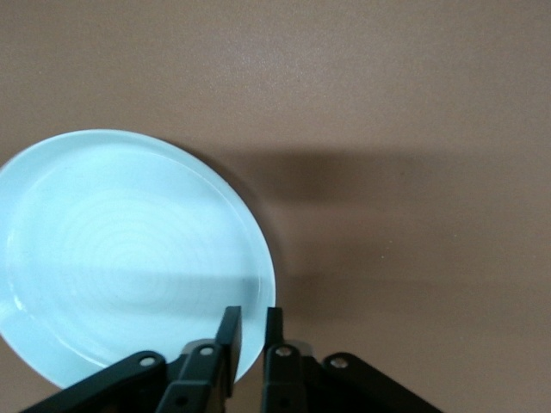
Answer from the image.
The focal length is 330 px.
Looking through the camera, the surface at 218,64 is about 18.0cm away.
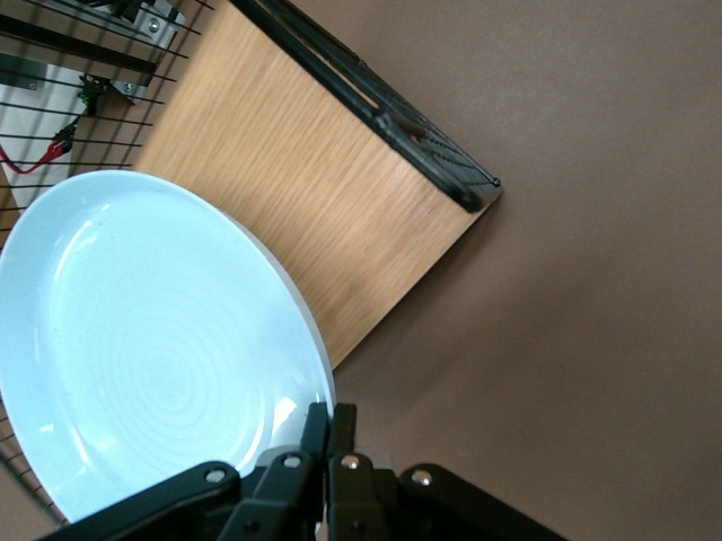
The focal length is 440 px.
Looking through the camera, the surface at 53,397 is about 22.0cm away.
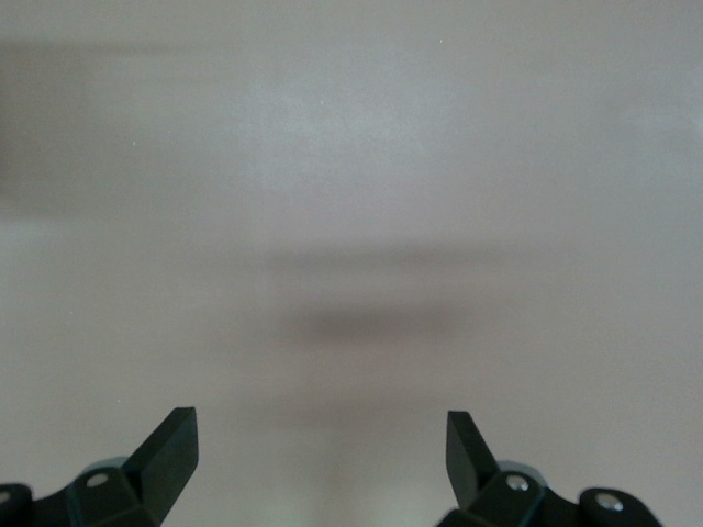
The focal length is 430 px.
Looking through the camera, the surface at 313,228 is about 54.9cm away.
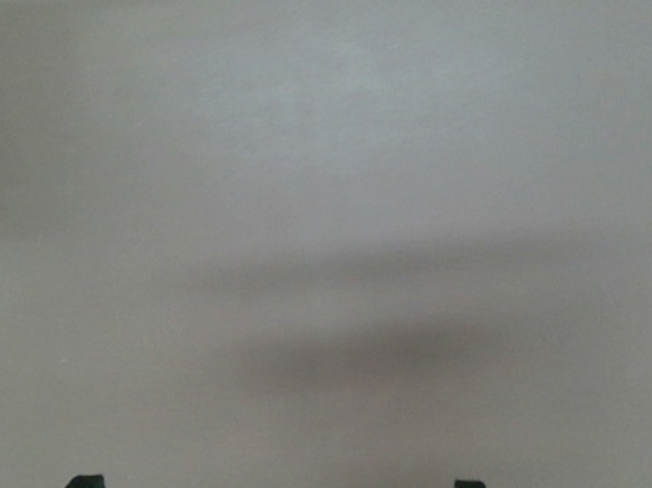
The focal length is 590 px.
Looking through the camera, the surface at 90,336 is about 57.6cm away.
